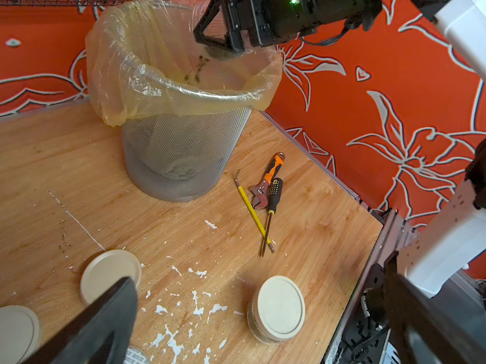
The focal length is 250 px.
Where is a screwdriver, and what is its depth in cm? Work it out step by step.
Pixel: (276, 185)
Opposite edges: (266, 244), (277, 177)
Size in the image = √((277 - 266)² + (244 - 177)²) = 68 px
Actual size ≈ 15.5 cm
Distance from the camera = focal length · actual size / size in the image = 250 · 15.5 / 68 = 57.0 cm
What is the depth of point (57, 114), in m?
0.56
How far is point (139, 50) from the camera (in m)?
0.45
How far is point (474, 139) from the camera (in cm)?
58.7
